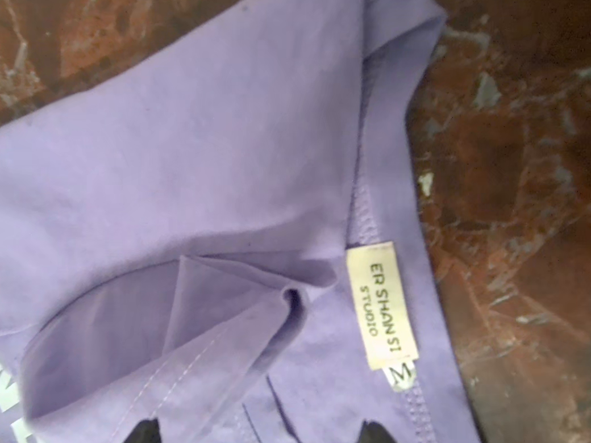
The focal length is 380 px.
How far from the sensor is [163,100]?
0.13 metres

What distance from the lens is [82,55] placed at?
0.15 m

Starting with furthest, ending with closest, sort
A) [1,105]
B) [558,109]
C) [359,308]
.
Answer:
1. [1,105]
2. [359,308]
3. [558,109]

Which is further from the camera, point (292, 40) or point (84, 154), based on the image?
point (84, 154)

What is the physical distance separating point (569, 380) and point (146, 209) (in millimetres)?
155

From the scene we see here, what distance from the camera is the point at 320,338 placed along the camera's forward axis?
14.6 centimetres

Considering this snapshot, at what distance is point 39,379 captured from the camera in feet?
0.49

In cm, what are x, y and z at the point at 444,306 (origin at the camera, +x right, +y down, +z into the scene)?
(4.9, 2.7, 13.5)

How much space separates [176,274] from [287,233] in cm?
5.0

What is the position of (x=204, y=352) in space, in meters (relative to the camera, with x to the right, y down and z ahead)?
(-0.031, 0.041, 0.125)

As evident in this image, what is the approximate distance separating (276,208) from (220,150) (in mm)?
28

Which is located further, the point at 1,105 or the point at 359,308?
the point at 1,105

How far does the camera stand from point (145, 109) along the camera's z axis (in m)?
0.13

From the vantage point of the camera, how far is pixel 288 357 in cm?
15.0

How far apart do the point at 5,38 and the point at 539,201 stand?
0.696 feet

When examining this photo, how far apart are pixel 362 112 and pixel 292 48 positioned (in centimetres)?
2.9

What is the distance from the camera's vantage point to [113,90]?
5.29 inches

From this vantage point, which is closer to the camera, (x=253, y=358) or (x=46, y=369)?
(x=253, y=358)

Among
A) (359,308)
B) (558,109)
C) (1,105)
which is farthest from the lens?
(1,105)

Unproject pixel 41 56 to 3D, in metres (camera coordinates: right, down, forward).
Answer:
(-0.109, -0.066, 0.152)

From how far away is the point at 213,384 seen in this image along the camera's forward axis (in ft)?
0.41

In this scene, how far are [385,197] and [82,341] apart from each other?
136mm

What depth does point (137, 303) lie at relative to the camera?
156 mm
